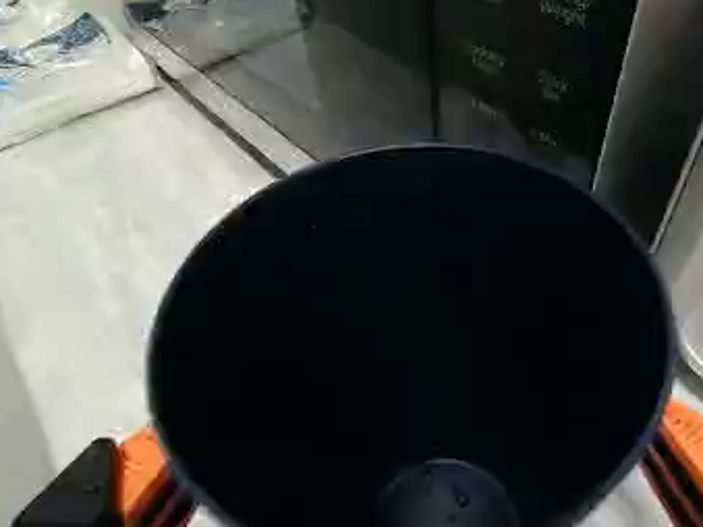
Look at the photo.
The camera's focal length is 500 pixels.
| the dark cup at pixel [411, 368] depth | 0.177 m |
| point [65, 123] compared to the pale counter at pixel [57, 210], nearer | the pale counter at pixel [57, 210] |
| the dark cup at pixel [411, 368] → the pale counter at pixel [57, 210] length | 0.341 m |
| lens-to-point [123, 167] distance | 0.435 m |
